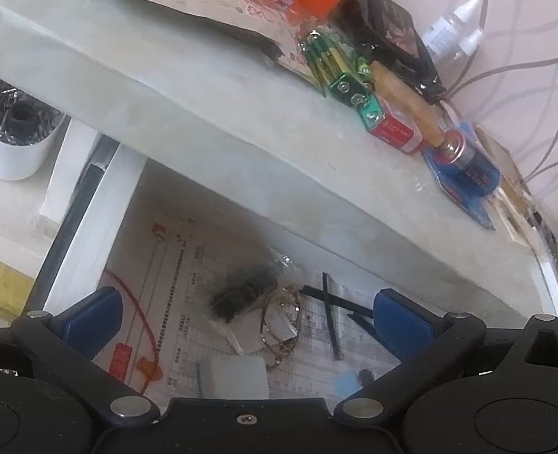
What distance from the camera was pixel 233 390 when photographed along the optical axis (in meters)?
0.228

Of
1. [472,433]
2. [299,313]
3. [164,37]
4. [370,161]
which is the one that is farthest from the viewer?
[299,313]

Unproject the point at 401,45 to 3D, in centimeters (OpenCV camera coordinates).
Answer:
(12.7, -17.9, 35.4)

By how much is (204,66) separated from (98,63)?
0.051 metres

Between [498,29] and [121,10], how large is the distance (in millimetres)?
551

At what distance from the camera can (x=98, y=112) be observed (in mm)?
141

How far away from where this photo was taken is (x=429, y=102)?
346mm

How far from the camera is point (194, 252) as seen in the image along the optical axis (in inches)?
11.39

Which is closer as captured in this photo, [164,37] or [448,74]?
[164,37]

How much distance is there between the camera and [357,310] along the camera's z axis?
0.368 m

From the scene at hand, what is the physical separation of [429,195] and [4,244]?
11.11 inches

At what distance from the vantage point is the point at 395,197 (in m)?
0.207

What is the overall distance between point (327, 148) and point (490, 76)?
0.501m

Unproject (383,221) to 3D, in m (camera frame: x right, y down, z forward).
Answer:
(0.051, -0.002, 0.187)

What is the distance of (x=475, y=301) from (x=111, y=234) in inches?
8.73

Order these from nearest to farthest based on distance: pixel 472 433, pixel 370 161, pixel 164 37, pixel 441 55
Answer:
pixel 472 433 → pixel 164 37 → pixel 370 161 → pixel 441 55

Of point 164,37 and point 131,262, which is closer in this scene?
point 164,37

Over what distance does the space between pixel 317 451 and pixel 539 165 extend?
790 millimetres

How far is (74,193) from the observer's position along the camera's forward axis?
8.59 inches

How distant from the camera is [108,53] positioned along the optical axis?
0.129 metres

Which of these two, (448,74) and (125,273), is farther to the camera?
(448,74)

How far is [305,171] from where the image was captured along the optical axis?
16.6 centimetres

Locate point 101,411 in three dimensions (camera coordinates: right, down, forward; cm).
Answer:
(-2.8, 3.1, 5.5)
